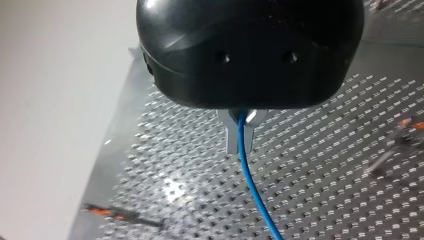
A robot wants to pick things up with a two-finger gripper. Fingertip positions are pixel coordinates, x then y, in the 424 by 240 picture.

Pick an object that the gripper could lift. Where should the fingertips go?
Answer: [[105, 227], [115, 201]]

